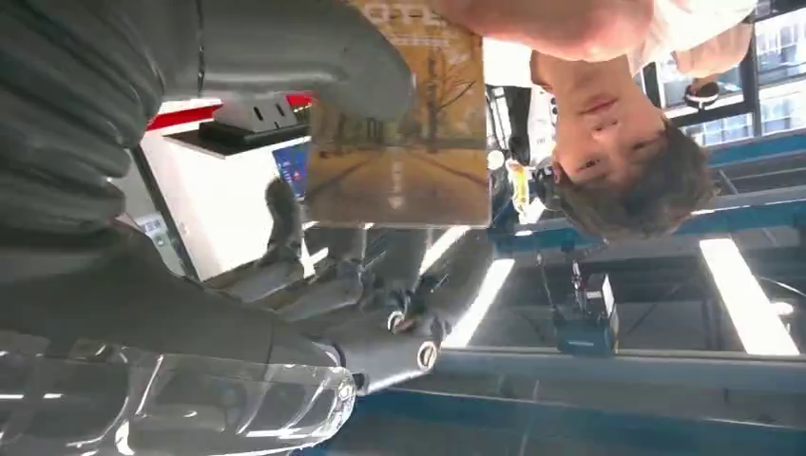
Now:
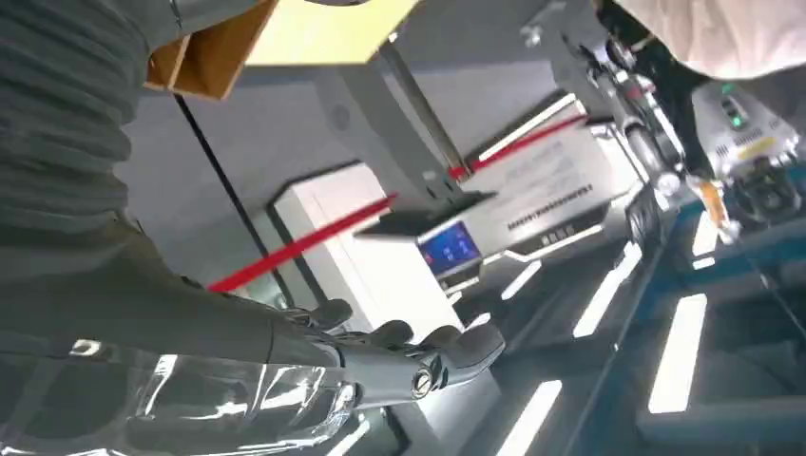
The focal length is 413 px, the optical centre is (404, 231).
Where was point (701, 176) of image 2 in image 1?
[519, 159]
